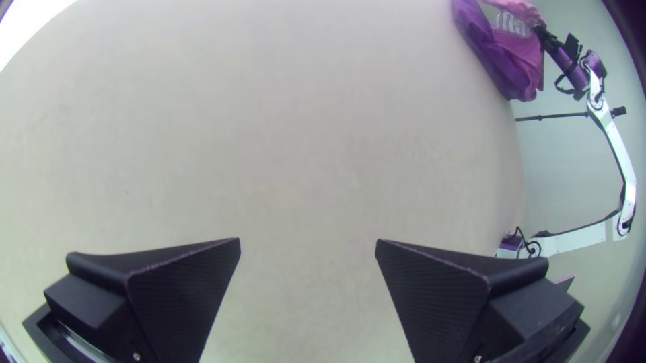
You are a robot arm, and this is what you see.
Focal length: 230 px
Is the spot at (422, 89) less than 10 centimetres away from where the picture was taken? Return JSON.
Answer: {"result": false}
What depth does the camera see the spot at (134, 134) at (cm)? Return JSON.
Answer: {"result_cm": 14.5}
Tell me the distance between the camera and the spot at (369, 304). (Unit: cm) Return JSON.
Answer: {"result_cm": 23.8}
